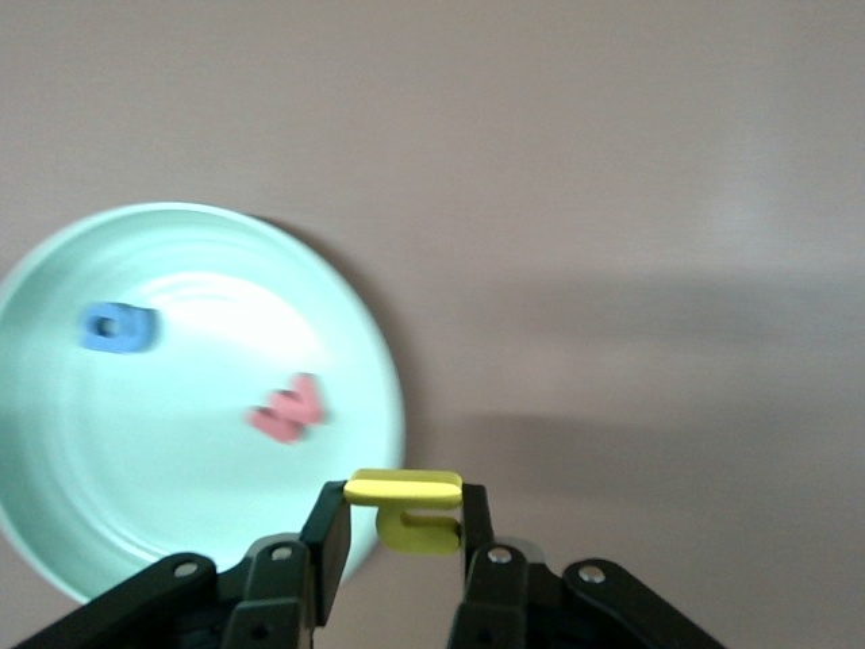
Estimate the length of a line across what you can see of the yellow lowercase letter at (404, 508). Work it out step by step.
Actual size ≈ 2.5 cm
Endpoints: (404, 469), (404, 552)
Apparent size = 552 - 469 = 83 px
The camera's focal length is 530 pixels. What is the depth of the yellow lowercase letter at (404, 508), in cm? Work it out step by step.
Depth = focal length × actual size / apparent size = 530 × 2.5 / 83 = 16.0 cm
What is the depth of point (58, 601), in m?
0.276
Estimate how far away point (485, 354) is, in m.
0.253
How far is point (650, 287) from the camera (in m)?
0.247
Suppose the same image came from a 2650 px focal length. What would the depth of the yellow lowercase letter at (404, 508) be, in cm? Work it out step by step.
Depth = focal length × actual size / apparent size = 2650 × 2.5 / 83 = 79.8 cm
